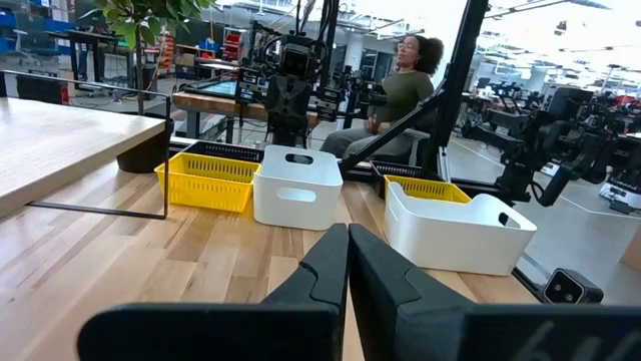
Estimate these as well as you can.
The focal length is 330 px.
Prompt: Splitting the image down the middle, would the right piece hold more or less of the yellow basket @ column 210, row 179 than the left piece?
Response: less

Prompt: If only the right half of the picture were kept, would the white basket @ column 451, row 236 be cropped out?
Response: no

